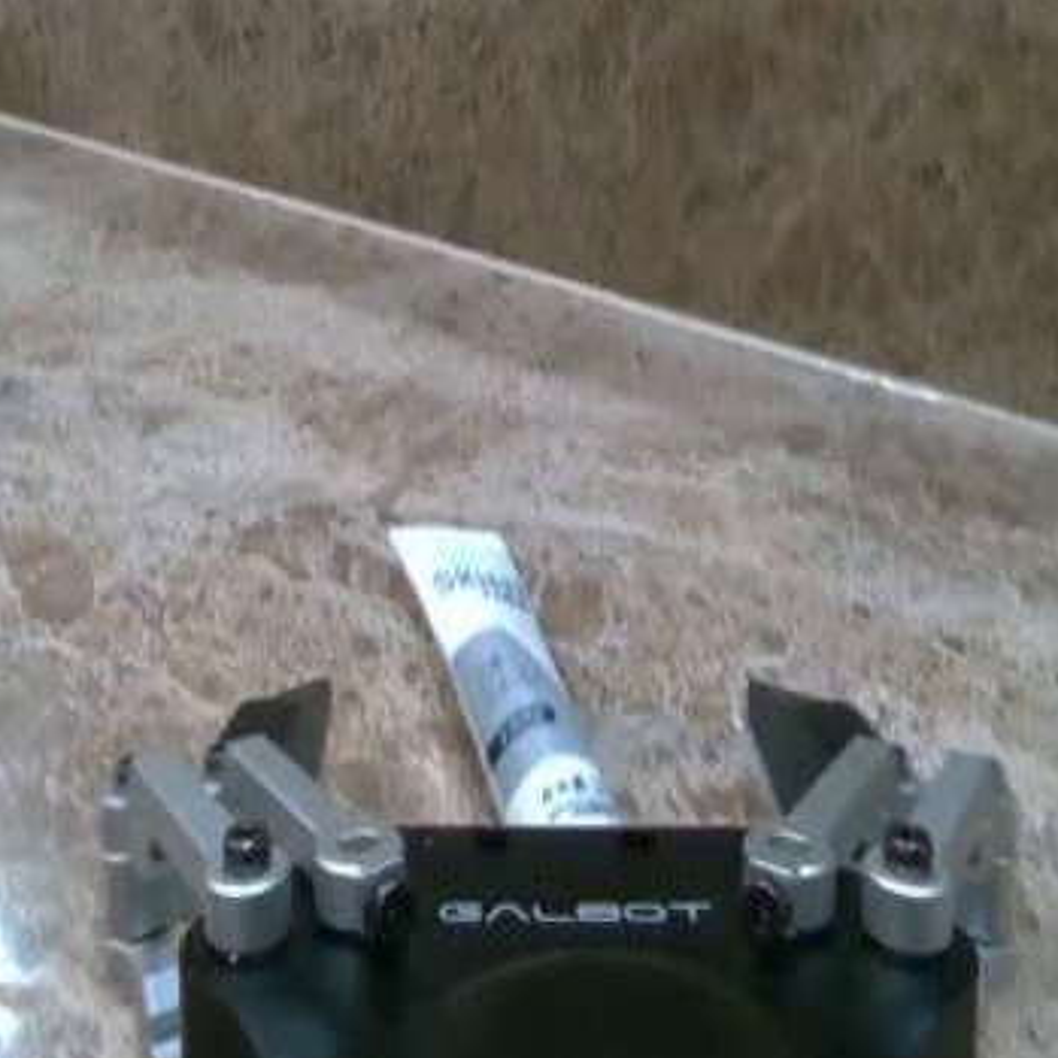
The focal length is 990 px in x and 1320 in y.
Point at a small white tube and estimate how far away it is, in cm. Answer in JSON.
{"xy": [513, 692], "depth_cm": 21.6}
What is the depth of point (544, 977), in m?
0.110
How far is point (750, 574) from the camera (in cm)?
27.3
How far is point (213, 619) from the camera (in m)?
0.257
